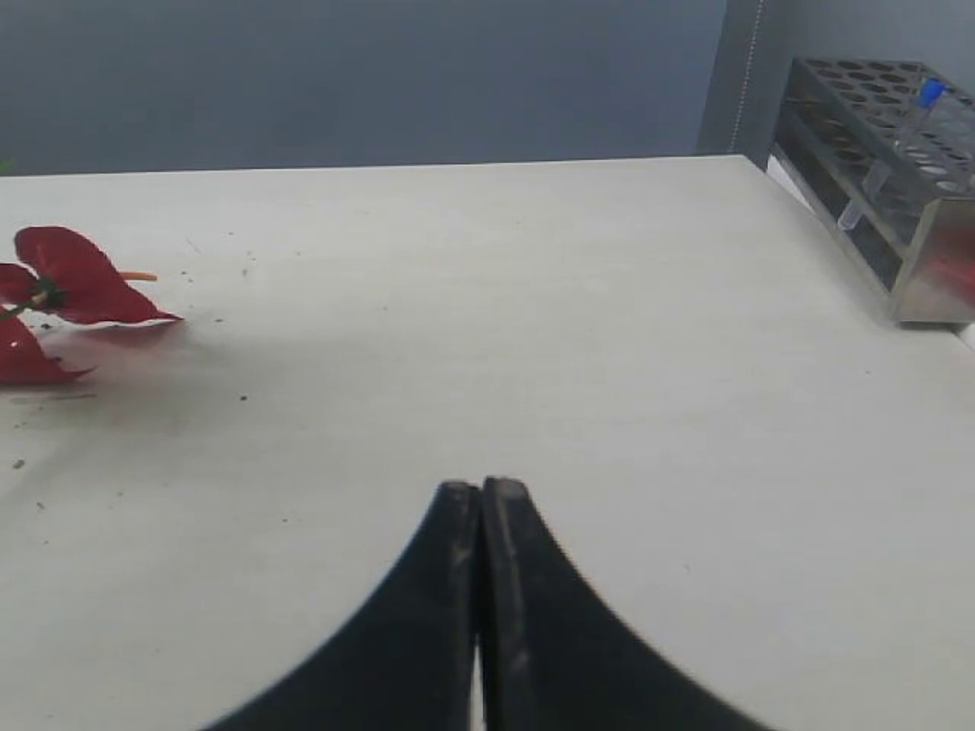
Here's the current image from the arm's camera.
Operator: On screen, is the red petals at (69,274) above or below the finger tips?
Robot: The red petals at (69,274) appears above the finger tips in the image.
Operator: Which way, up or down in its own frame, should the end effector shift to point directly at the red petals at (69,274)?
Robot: For pointing at the red petals at (69,274), the required vertical shift in the gripper's own frame is down.
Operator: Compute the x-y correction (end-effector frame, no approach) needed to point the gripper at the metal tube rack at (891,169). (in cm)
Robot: Move the gripper 25.3 cm to the right and 0.4 cm up.
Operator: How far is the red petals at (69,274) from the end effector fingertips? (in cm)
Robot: 36.2 cm, roughly.
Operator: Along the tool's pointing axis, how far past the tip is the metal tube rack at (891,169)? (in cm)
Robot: That'd be 36.4 cm.
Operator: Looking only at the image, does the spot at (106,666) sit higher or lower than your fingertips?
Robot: In the image, the spot at (106,666) appears lower than the fingertips.
